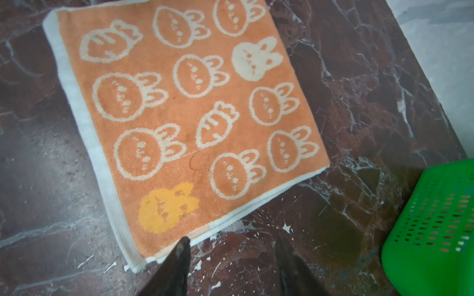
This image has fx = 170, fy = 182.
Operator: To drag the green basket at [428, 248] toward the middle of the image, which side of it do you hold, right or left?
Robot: left
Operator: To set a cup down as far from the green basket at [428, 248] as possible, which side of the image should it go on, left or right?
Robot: left
